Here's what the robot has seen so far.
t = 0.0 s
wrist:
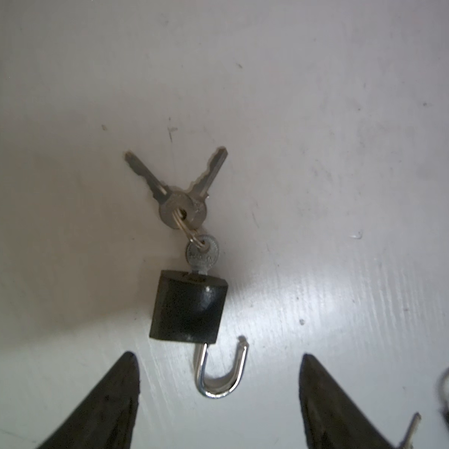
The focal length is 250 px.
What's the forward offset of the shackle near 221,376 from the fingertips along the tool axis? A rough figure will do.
The axial distance from the jaws to the shackle near 221,376 is 1 inch.
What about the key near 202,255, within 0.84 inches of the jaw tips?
no
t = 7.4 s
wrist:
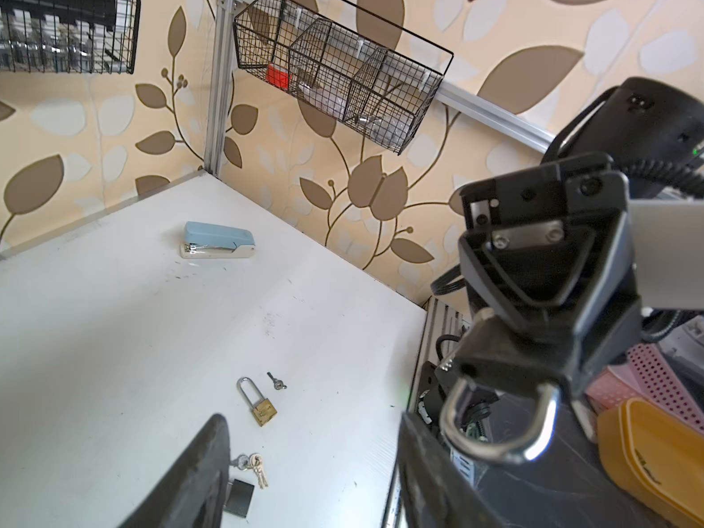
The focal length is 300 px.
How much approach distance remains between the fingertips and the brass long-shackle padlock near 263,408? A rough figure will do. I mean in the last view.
In the gripper's forward direction, the gap from the tips to the brass long-shackle padlock near 263,408 measures 10 inches.
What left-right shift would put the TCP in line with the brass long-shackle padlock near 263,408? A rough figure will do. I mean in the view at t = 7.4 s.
The side-to-side move that centers the gripper on the brass long-shackle padlock near 263,408 is 3 inches left.
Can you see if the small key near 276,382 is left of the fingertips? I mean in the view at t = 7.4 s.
yes
